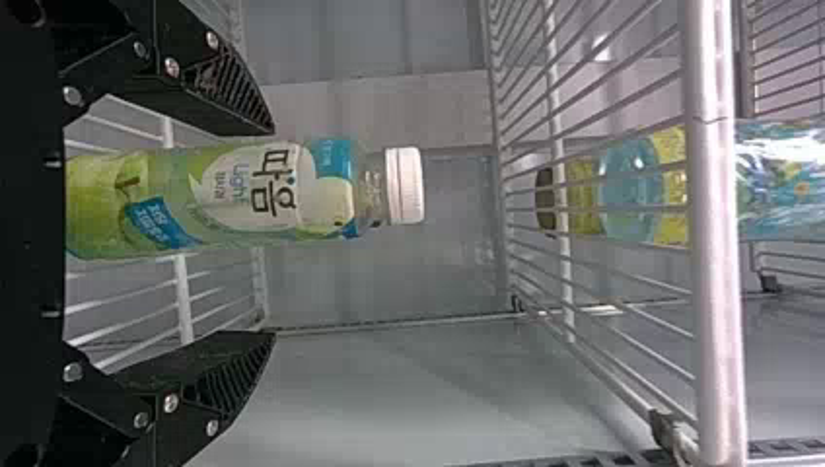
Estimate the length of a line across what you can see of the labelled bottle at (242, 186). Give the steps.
Physical span ≈ 4.9 cm
Edges: (239, 147), (247, 246)
Apparent span = √((247 - 239)² + (246 - 147)²) = 99 px
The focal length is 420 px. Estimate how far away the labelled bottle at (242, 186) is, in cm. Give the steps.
Distance from the camera = focal length × physical span / apparent span = 420 × 4.9 / 99 = 20.8 cm
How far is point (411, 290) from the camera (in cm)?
49.4
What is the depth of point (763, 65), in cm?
44.7
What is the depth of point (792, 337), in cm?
33.1
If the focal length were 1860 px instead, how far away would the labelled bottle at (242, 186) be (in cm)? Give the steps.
Distance from the camera = focal length × physical span / apparent span = 1860 × 4.9 / 99 = 92.1 cm
